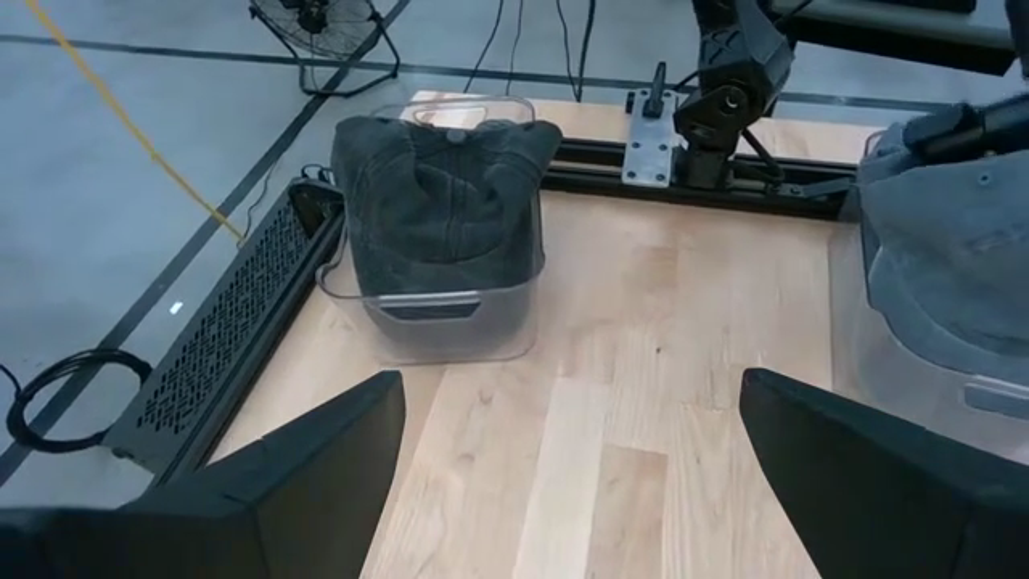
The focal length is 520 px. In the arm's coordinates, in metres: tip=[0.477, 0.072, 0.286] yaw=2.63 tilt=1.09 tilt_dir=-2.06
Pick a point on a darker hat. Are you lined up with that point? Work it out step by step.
Darker hat: at (438, 177)
Spot straight below the gripper: below the picture
Offset right in the picture ≈ -0.084 m
Offset up in the picture ≈ 0.296 m
Picture right, in the arm's axes = (cos(yaw), sin(yaw)) = (cos(2.63), sin(2.63)) = (-0.872, 0.490)
Picture up, in the arm's axes = (-sin(yaw), cos(yaw)) = (-0.490, -0.872)
Move = offset right × picture right + offset up × picture up = -0.084 × (-0.872, 0.490) + 0.296 × (-0.490, -0.872) = (-0.072, -0.299) m
Target = tip + move = (0.477, 0.072) + (-0.072, -0.299) = (0.405, -0.227) m
Length of the move = √((-0.072)² + (-0.299)²) = 0.308 m
Lined up (within 0.02 m)? 0.308 ≥ 0.02, so no
